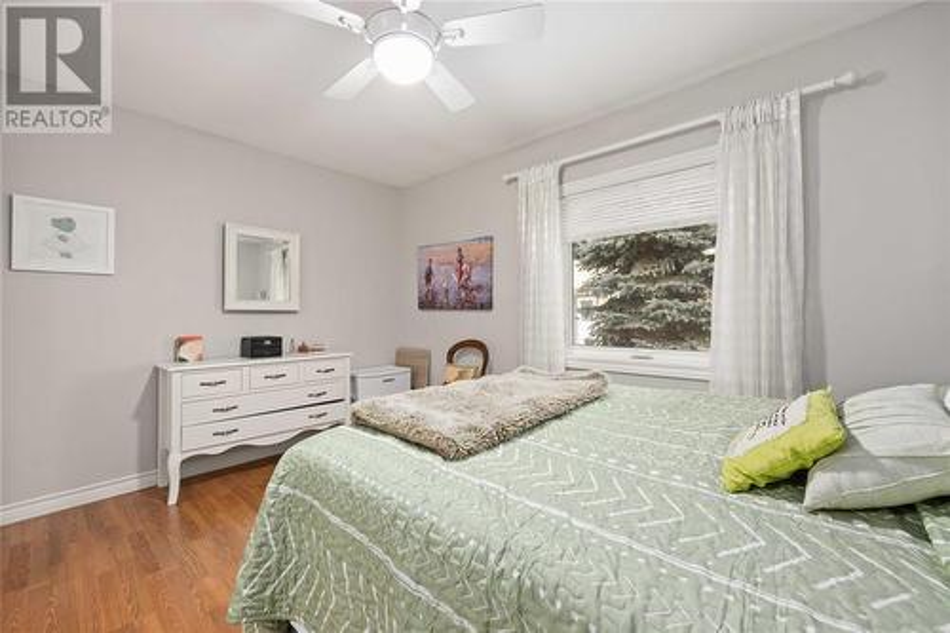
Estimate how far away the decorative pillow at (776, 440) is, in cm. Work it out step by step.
Edges: (721, 477), (839, 413)
Actual span ≈ 31.3 cm
Span in the image = sqrt((839 - 721)^2 + (477 - 413)^2) = 134 px
Focal length ≈ 410 px
Depth = focal length * actual span / span in the image = 410 * 31.3 / 134 = 95.8 cm
